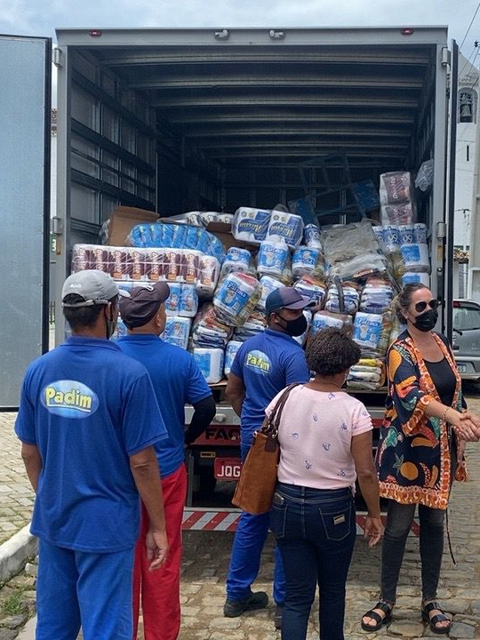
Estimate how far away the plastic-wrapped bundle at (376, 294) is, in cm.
501.2
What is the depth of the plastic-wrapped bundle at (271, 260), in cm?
512.5
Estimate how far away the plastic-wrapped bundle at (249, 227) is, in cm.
542.6
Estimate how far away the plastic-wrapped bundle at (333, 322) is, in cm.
492.2
